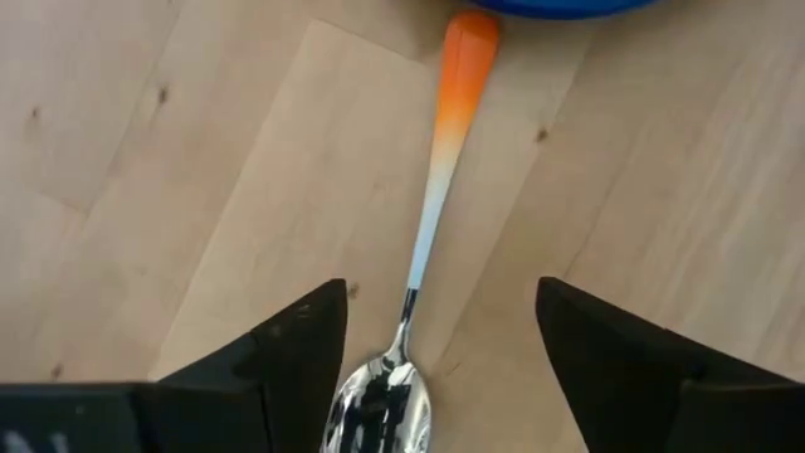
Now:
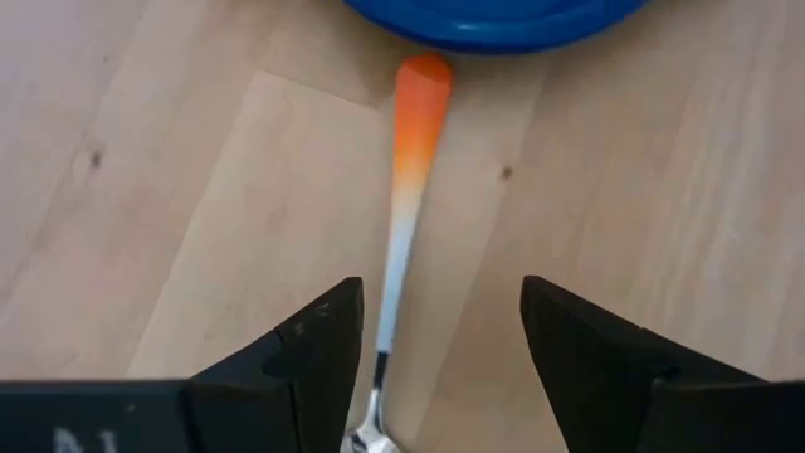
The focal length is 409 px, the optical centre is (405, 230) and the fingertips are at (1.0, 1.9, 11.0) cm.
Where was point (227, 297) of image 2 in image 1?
[277, 230]
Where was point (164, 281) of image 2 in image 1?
[222, 210]
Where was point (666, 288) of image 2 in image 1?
[679, 258]
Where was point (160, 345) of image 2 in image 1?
[216, 270]
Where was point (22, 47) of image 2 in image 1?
out of view
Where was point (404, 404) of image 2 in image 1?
[427, 334]
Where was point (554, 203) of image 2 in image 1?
[586, 168]
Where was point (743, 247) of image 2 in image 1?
[765, 226]
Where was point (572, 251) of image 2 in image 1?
[595, 217]
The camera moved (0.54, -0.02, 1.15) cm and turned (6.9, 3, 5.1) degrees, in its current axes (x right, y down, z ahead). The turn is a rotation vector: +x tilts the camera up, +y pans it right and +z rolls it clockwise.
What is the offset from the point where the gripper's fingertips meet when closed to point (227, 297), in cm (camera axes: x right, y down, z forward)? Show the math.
Match in image 1: (277, 230)
Lens distortion: small
With the camera's turn undone = (277, 230) rotated by (-6.9, -3, -5.1) degrees = (255, 293)
Disparity in x = 255 − 227 = 28 px
Pixels from centre = 255 − 405 = -150 px
Depth = (focal length × move right − pixels from centre × move ahead) / disparity = (409 × 0.54 − (-150) × 1.15) / 28 = (220.86 − (-172.5)) / 28 = 393.36 / 28 = 14.0 cm
Right of the camera = (x − centre x) × depth / focal length = (227 − 405) × 14.0 / 409 = -6.1 cm
Down from the camera = (y − centre y) × depth / focal length = (297 − 230) × 14.0 / 409 = 2.3 cm
From the fingertips = (right, down, depth) − fingertips = (-6.1, 2.3, 14.0) − (1.0, 1.9, 11.0) = (-7.1, 0.4, 3.0) cm
Between the fingers? no
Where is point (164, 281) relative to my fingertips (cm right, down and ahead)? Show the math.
Match in image 1: (222, 210)
Lens distortion: small
With the camera's turn undone = (222, 210) rotated by (-6.9, -3, -5.1) degrees = (196, 277)
Disparity in x = 196 − 164 = 32 px
Pixels from centre = 196 − 405 = -209 px
Depth = (focal length × move right − pixels from centre × move ahead) / disparity = (409 × 0.54 − (-209) × 1.15) / 32 = (220.86 − (-240.35)) / 32 = 461.21 / 32 = 14.4 cm
Right of the camera = (x − centre x) × depth / focal length = (164 − 405) × 14.4 / 409 = -8.5 cm
Down from the camera = (y − centre y) × depth / focal length = (281 − 230) × 14.4 / 409 = 1.8 cm
From the fingertips = (right, down, depth) − fingertips = (-8.5, 1.8, 14.4) − (1.0, 1.9, 11.0) = (-9.5, -0.1, 3.4) cm
Between the fingers? no
